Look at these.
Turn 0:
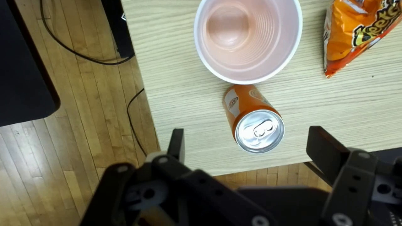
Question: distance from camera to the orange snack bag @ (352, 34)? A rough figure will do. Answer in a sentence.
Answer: The z-distance from the camera to the orange snack bag @ (352, 34) is 257 mm.

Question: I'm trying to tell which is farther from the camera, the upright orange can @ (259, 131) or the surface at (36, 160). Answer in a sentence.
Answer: When the upright orange can @ (259, 131) and the surface at (36, 160) are compared by camera distance, the farther is the surface at (36, 160).

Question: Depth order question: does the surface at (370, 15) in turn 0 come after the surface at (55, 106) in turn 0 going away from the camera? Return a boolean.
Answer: false

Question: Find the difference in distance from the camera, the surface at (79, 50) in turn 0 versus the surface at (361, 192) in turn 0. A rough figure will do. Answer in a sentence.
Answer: From the camera, the surface at (79, 50) in turn 0 is more distant than the surface at (361, 192) in turn 0 by 934 mm.

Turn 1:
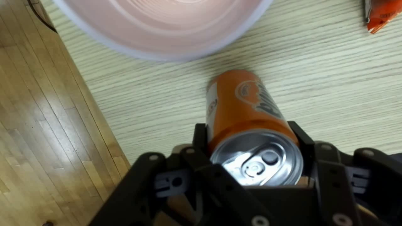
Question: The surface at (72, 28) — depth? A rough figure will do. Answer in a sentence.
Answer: From the lens, the surface at (72, 28) is about 204 mm away.

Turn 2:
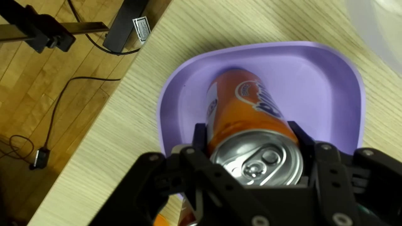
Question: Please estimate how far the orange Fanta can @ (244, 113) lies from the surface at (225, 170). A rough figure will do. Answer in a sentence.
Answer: A string stretched from the orange Fanta can @ (244, 113) to the surface at (225, 170) would measure 47 mm.

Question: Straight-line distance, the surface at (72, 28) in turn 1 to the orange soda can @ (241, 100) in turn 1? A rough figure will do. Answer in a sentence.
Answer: Taking depth into account, the surface at (72, 28) in turn 1 and the orange soda can @ (241, 100) in turn 1 are 165 mm apart.

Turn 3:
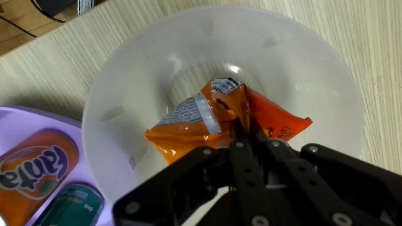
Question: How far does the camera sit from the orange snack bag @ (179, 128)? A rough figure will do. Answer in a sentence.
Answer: Relative to the camera, the orange snack bag @ (179, 128) sits at a depth of 164 mm.

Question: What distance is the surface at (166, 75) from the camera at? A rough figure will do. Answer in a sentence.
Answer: Relative to the camera, the surface at (166, 75) sits at a depth of 228 mm.

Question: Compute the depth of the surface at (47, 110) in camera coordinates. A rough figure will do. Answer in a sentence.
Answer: Measured from the camera, the surface at (47, 110) is 247 mm away.

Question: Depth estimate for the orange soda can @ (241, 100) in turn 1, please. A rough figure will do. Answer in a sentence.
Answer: The z-distance from the camera to the orange soda can @ (241, 100) in turn 1 is 147 mm.

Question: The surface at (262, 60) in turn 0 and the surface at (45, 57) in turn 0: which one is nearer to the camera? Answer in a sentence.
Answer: Of the surface at (262, 60) in turn 0 and the surface at (45, 57) in turn 0, the lower depth value goes to the surface at (262, 60) in turn 0.

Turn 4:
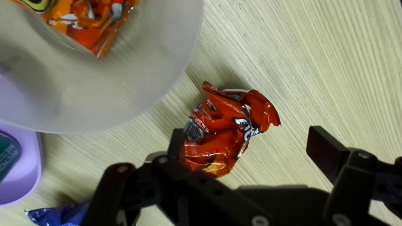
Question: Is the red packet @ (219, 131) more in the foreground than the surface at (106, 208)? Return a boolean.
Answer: false

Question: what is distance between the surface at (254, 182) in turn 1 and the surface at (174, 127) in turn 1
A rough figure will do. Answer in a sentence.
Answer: Taking depth into account, the surface at (254, 182) in turn 1 and the surface at (174, 127) in turn 1 are 132 mm apart.

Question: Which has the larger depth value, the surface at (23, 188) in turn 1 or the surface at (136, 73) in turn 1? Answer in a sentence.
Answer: Of the surface at (23, 188) in turn 1 and the surface at (136, 73) in turn 1, the more distant from the viewpoint is the surface at (23, 188) in turn 1.

